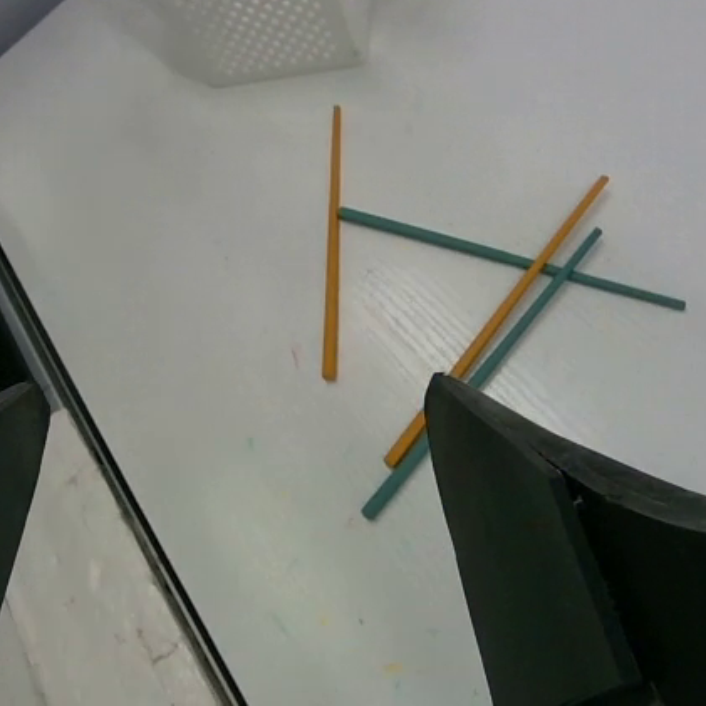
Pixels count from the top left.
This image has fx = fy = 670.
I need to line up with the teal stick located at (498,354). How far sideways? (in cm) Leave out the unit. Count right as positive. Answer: +12.7
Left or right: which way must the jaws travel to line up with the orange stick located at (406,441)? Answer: right
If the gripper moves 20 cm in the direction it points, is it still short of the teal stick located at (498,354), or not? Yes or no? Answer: No
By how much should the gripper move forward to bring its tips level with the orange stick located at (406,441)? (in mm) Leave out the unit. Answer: 81
